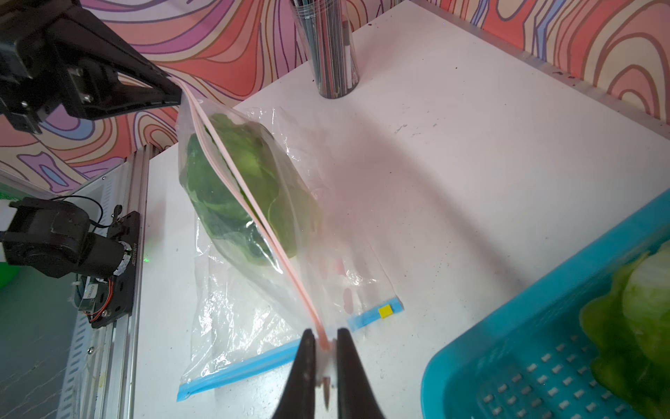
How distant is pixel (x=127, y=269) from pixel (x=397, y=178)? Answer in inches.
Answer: 18.6 inches.
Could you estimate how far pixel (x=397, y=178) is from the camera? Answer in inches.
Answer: 13.3 inches.
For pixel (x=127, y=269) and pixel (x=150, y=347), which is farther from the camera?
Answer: Pixel (x=127, y=269).
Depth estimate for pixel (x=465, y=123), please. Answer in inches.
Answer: 13.6 inches.
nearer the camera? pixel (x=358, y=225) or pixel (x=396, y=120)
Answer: Pixel (x=358, y=225).
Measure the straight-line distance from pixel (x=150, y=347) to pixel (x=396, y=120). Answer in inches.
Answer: 19.3 inches.
